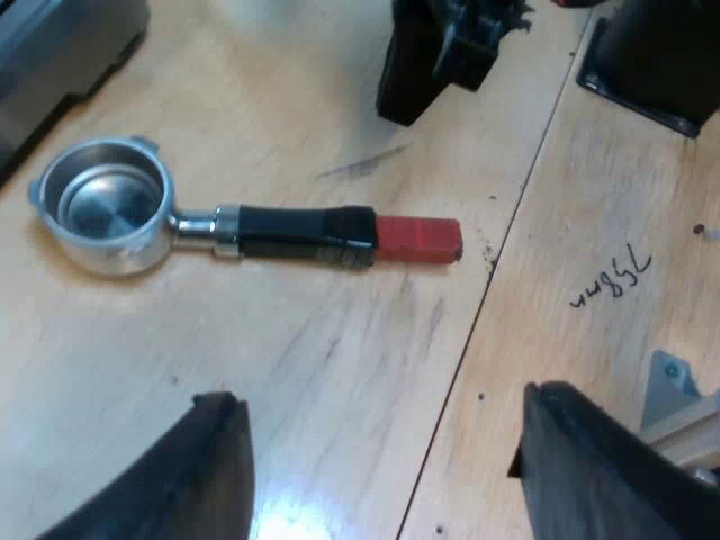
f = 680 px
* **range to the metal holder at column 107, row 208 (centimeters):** 33.4
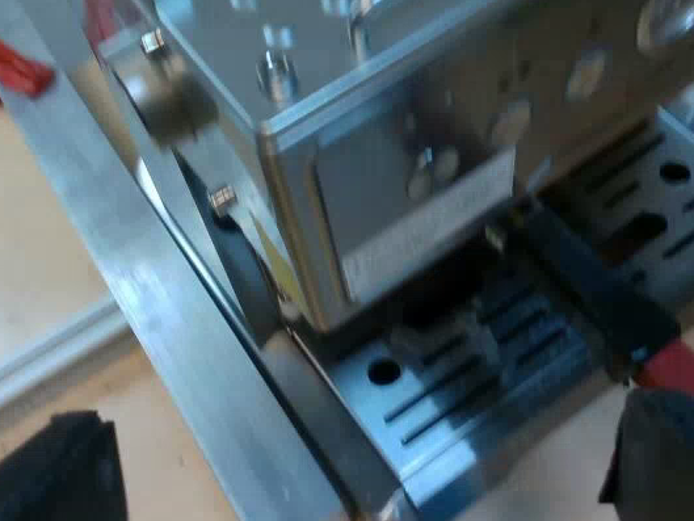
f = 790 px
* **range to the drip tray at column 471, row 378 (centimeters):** 43.9
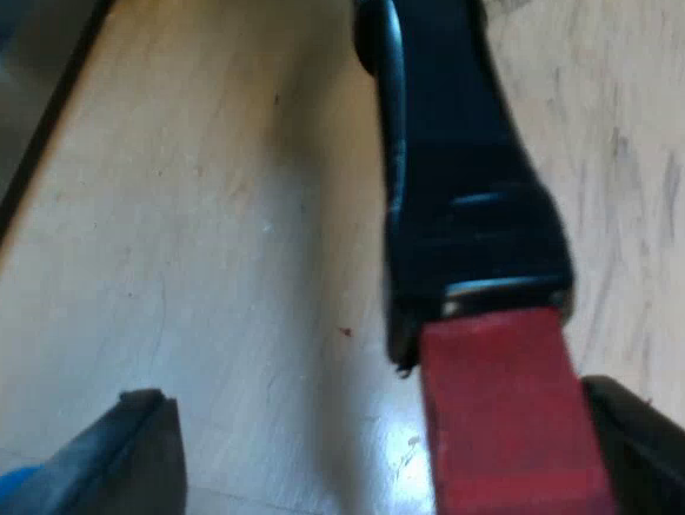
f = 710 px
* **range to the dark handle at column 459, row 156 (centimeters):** 10.7
